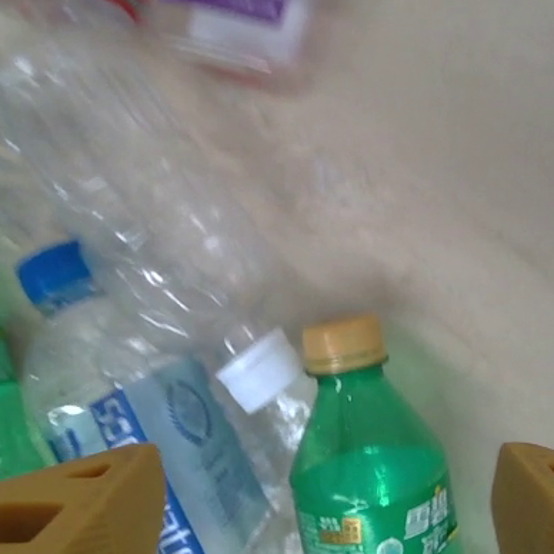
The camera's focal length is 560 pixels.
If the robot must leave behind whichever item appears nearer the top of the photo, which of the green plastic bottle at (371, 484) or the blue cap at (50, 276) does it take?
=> the green plastic bottle
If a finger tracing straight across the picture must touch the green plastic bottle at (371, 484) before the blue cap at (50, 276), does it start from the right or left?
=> right
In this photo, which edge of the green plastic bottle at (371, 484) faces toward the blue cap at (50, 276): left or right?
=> left
